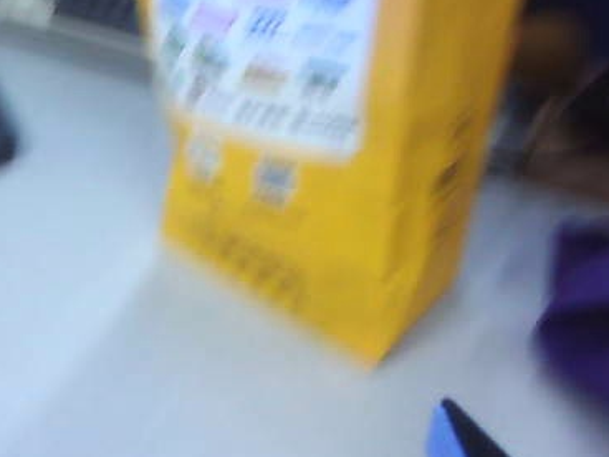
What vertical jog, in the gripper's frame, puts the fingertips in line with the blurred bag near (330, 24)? Go 4.4 centimetres down.
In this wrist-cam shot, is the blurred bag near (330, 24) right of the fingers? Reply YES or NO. YES
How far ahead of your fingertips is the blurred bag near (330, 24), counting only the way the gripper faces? 21.8 centimetres along the approach axis.
